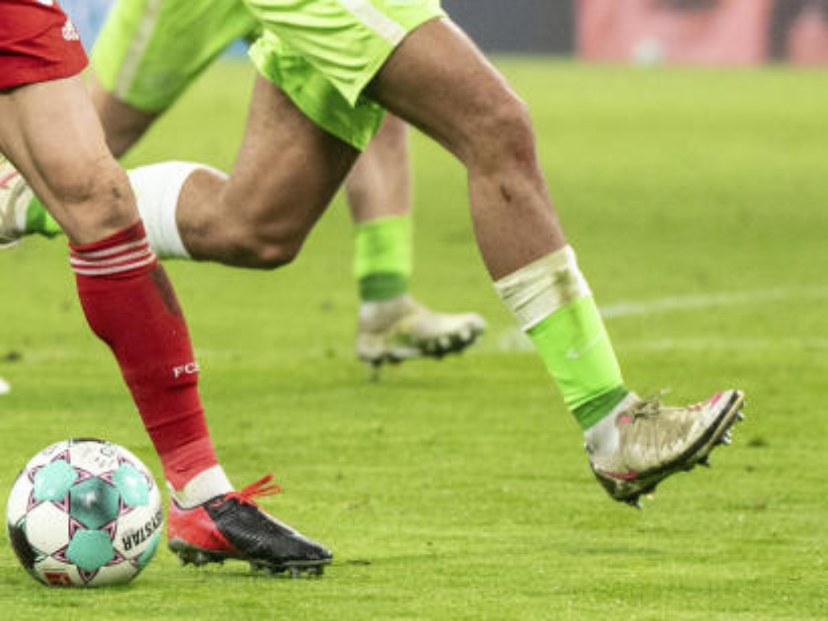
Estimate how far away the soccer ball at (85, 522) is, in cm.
957.8
